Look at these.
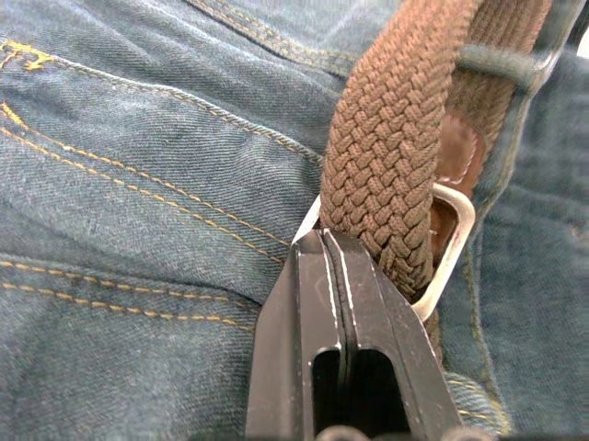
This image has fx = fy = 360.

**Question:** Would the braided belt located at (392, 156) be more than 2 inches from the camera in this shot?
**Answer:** Yes

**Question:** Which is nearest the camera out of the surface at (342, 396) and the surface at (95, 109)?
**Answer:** surface at (342, 396)

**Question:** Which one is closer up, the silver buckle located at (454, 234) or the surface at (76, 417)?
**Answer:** surface at (76, 417)

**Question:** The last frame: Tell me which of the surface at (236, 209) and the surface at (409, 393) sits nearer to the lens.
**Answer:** surface at (409, 393)

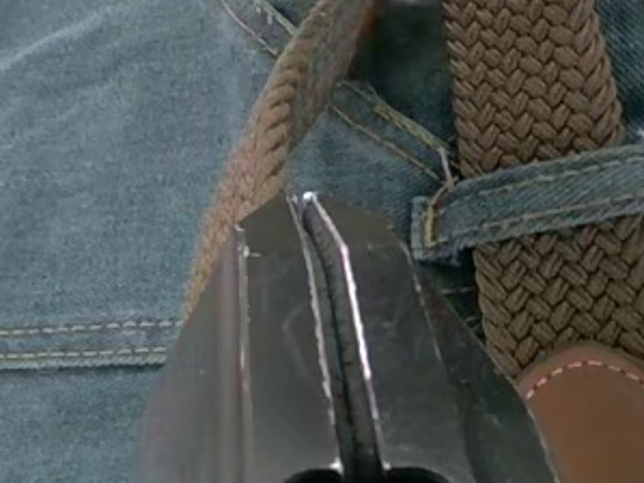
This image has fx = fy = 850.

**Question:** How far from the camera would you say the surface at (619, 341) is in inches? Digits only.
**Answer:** 5.5

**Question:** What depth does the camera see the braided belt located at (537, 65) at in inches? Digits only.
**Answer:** 6.4

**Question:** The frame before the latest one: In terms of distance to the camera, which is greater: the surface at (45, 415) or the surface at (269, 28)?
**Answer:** surface at (269, 28)

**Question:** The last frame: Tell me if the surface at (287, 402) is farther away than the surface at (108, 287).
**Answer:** No

